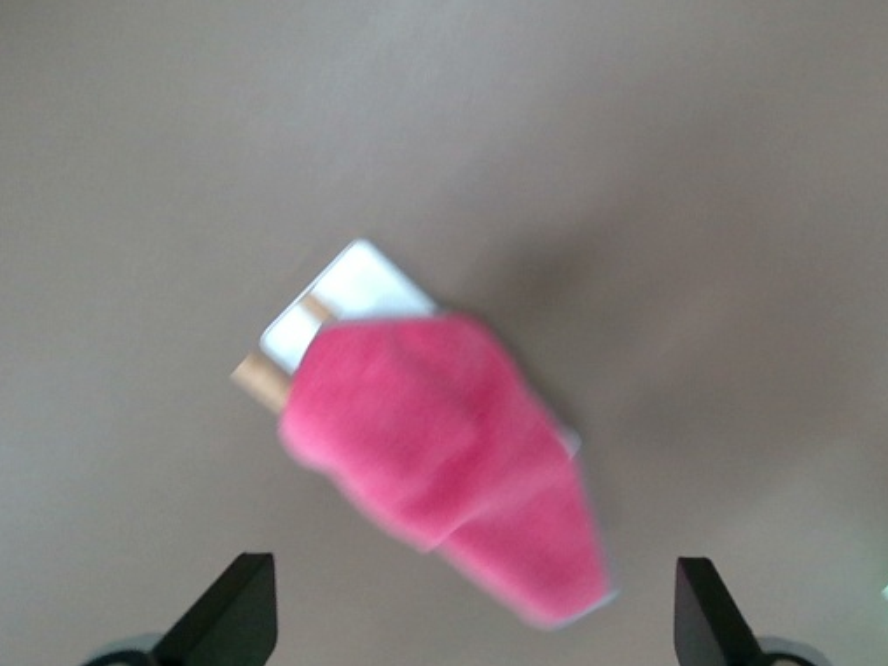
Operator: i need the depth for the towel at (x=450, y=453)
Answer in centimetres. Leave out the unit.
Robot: 40.4
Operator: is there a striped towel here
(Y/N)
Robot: N.
